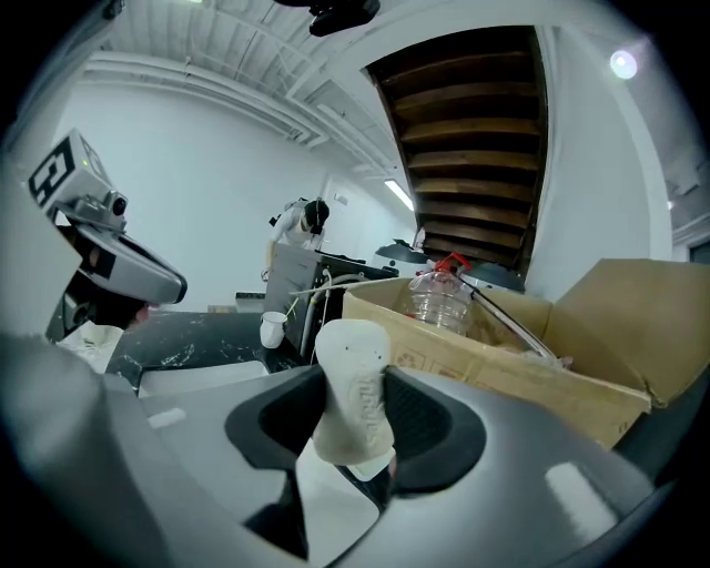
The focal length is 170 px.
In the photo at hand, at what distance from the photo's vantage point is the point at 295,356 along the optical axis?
0.460 meters

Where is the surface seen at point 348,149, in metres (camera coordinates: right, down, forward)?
(-0.085, -1.902, 1.999)

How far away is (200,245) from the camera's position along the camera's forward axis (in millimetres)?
1511

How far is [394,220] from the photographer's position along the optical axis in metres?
3.718

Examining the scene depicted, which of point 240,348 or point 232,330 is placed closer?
point 240,348

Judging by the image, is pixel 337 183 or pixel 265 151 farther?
pixel 337 183

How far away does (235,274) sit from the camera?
74.91 inches

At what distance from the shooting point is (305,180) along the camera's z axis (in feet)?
7.083

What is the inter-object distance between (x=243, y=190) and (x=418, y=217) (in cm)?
222.0

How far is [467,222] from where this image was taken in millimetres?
1622

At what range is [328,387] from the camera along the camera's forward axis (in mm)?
90

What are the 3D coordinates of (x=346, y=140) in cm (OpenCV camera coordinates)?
(-10.4, -181.8, 174.5)

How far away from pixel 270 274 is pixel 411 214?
4.065m

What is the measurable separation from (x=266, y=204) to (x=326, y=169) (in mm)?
1102

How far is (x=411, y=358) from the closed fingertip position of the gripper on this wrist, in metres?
0.159

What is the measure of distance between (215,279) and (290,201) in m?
1.420

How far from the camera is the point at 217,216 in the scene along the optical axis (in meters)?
1.567

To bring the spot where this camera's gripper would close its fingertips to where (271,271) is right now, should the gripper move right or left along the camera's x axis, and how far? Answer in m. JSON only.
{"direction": "left", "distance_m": 0.520}

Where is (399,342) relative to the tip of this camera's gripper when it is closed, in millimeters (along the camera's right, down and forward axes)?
(75, 35, 134)

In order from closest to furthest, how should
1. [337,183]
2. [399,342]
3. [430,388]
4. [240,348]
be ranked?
[430,388] → [399,342] → [240,348] → [337,183]

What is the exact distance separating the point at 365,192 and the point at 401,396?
3.378m

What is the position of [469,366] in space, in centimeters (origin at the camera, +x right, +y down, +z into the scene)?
(13.7, 9.9, 16.6)

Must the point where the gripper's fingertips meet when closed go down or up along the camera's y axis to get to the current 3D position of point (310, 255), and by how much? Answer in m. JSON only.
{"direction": "up", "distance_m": 0.171}

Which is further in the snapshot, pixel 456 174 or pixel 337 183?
pixel 337 183

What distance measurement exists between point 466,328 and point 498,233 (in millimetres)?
1737

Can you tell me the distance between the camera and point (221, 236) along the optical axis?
5.450 feet

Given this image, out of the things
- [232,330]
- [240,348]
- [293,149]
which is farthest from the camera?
[293,149]
